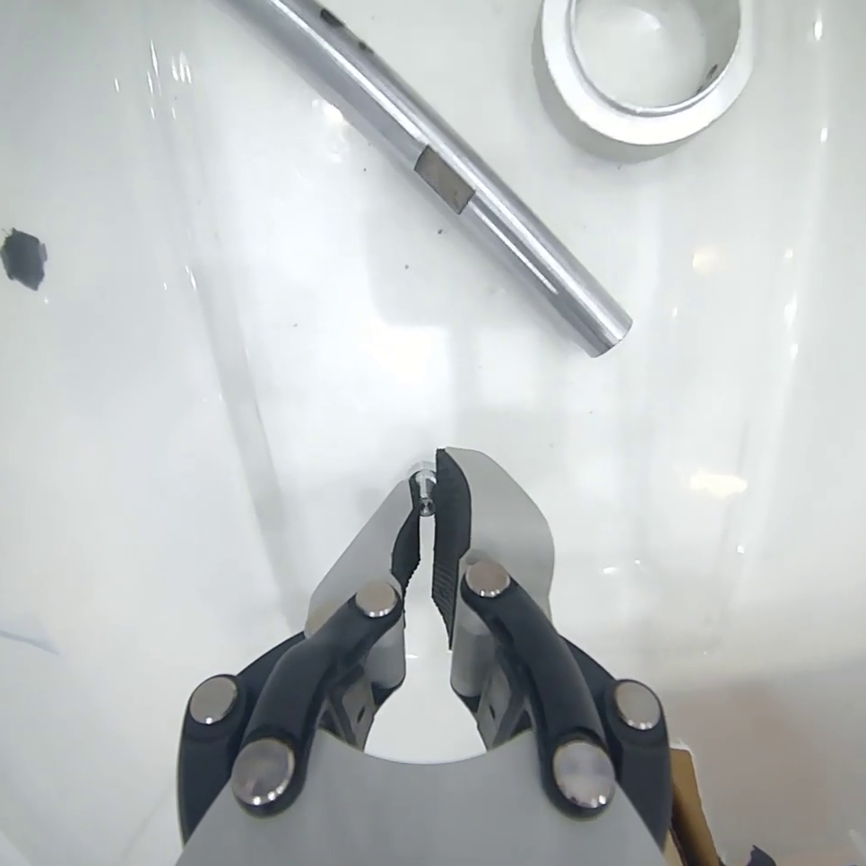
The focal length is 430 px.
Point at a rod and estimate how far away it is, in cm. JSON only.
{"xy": [497, 226], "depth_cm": 11.2}
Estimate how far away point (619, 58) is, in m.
0.10
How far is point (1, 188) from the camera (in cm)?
12.6
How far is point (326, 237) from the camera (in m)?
0.12
